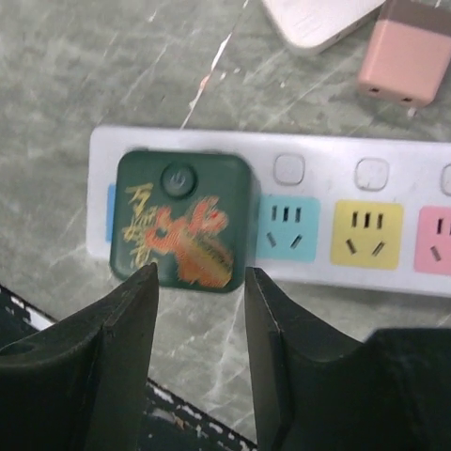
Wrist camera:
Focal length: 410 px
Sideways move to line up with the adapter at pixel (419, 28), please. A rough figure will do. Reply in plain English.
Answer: Probably 107 mm right.
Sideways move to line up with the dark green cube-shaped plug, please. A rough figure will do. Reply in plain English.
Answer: Probably 7 mm left.
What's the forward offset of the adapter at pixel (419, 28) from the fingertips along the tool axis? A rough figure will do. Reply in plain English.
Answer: 126 mm.
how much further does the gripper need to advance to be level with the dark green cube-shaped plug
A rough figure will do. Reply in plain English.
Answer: 31 mm ahead.
